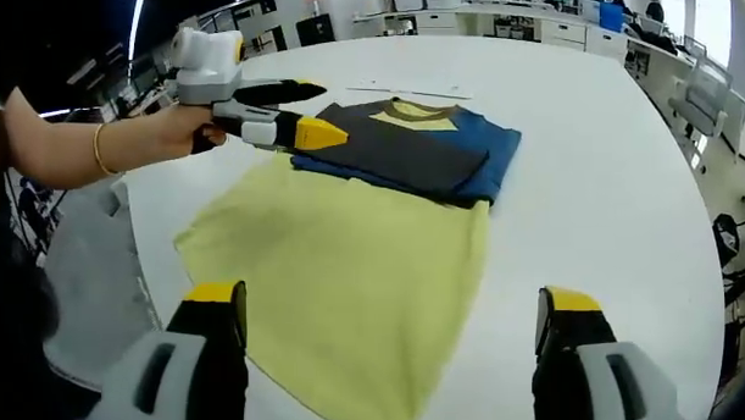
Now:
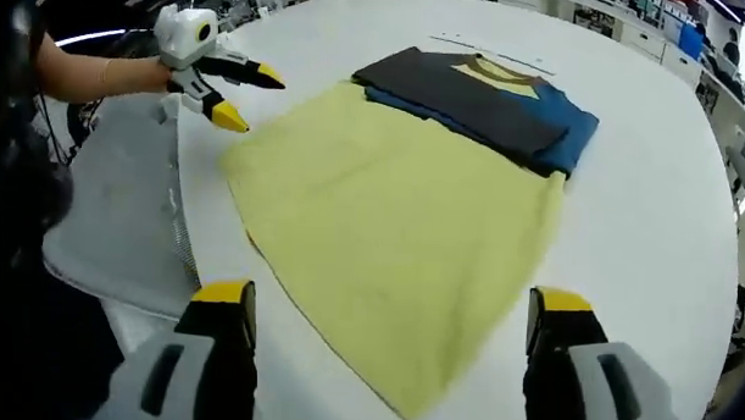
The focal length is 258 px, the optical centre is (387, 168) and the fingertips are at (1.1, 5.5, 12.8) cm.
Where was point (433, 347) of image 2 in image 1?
[391, 388]
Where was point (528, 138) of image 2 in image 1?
[448, 174]
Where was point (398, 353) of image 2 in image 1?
[361, 399]
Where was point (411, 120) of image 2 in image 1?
[336, 182]
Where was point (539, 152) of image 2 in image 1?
[459, 185]
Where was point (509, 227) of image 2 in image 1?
[438, 268]
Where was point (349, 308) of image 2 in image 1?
[309, 366]
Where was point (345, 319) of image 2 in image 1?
[309, 376]
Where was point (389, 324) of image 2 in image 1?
[347, 375]
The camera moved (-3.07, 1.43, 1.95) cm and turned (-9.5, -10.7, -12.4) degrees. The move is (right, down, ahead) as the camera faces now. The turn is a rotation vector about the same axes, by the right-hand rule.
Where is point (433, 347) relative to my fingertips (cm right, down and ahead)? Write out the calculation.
Same point in image 1: (391, 388)
Lens distortion: too large to triangulate
Estimated depth ≈ 13.3 cm
Right of the camera ≈ 2.9 cm
Down from the camera ≈ 11.4 cm
From the fingertips = (right, down, depth) - fingertips = (2.9, 11.4, 13.3) - (1.1, 5.5, 12.8) = (1.8, 5.9, 0.5) cm
Between the fingers? no
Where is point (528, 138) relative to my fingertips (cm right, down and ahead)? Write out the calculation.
Same point in image 1: (448, 174)
Lens distortion: too large to triangulate
Estimated depth ≈ 24.8 cm
Right of the camera ≈ 15.3 cm
Down from the camera ≈ -3.2 cm
From the fingertips = (right, down, depth) - fingertips = (15.3, -3.2, 24.8) - (1.1, 5.5, 12.8) = (14.2, -8.7, 12.0) cm
Between the fingers? no
